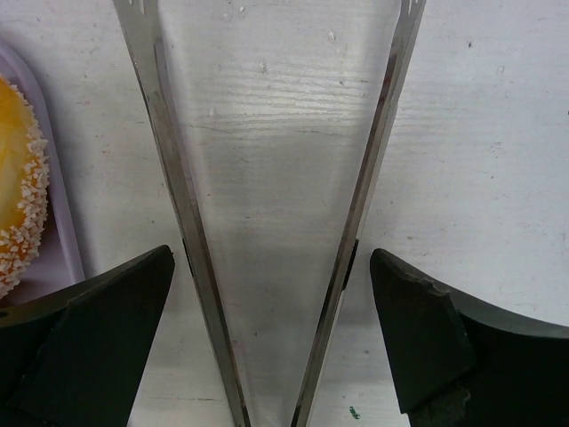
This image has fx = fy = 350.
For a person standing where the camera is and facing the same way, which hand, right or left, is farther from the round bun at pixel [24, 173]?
right
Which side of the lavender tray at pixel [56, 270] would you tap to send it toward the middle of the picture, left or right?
left
